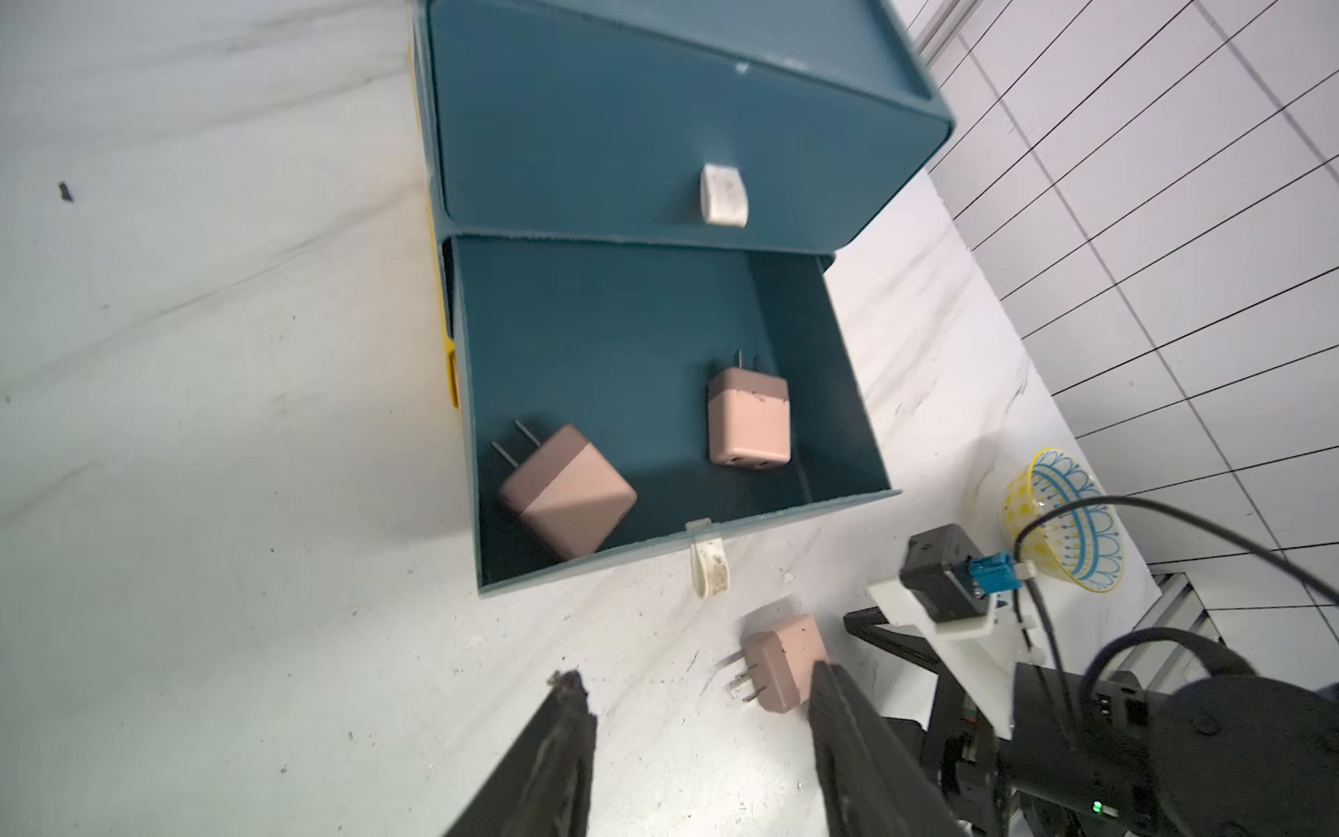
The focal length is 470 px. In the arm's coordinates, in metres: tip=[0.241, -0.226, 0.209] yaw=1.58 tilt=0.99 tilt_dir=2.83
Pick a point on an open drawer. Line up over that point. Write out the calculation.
Open drawer: pixel (798, 347)
Spot straight below the gripper: (536, 670)
Error right in the picture ≈ 0.111 m
Error up in the picture ≈ 0.159 m
Picture right, in the arm's axes = (cos(yaw), sin(yaw)) = (cos(1.58), sin(1.58)) = (-0.009, 1.000)
Picture up, in the arm's axes = (-sin(yaw), cos(yaw)) = (-1.000, -0.009)
Move = error right × picture right + error up × picture up = 0.111 × (-0.009, 1.000) + 0.159 × (-1.000, -0.009) = (-0.160, 0.110) m
Goal = tip + move = (0.241, -0.226) + (-0.160, 0.110) = (0.081, -0.116) m
Distance to move = √((-0.160)² + 0.110²) = 0.194 m
Lined up before the move (within 0.02 m)? 0.194 ≥ 0.02, so no
